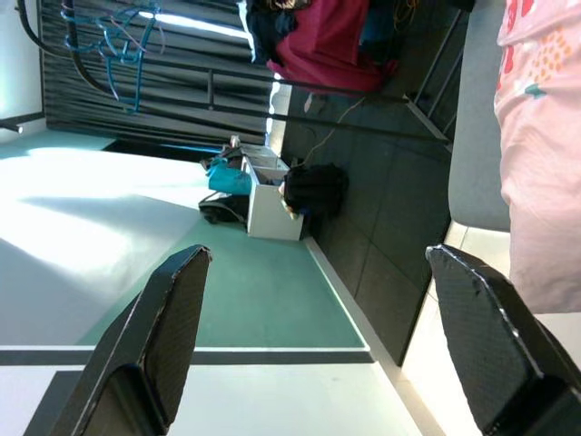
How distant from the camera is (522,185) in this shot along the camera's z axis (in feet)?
1.587

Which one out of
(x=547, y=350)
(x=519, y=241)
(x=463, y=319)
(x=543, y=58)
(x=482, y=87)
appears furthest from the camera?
(x=482, y=87)

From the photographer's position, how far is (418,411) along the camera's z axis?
1336 millimetres

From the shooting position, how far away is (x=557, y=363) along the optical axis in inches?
2.64

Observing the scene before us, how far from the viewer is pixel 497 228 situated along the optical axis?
28.56 inches

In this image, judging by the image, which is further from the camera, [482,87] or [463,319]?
[482,87]

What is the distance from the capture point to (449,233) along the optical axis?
4.348ft

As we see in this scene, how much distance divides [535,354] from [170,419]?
0.074 meters

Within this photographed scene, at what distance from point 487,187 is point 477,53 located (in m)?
0.279

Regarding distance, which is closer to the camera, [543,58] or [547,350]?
[547,350]

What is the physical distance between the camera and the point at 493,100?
0.702 metres

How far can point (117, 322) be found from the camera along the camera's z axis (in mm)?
73

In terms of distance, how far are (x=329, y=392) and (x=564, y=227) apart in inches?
44.18

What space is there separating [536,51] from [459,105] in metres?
0.362

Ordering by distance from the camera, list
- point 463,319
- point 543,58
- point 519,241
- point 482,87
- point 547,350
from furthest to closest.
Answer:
1. point 482,87
2. point 519,241
3. point 543,58
4. point 463,319
5. point 547,350

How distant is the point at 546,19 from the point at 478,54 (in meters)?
0.340

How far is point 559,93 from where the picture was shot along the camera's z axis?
415 mm

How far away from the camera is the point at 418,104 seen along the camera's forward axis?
4.709ft

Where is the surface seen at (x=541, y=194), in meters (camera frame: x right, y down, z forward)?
(0.304, -0.028, 0.455)

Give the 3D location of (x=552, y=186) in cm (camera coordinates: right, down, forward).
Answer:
(30.6, -3.7, 43.9)

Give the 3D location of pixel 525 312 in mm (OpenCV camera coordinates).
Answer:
(48, 19, 77)

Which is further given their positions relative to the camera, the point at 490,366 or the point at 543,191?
the point at 543,191

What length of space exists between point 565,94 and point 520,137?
0.076 m
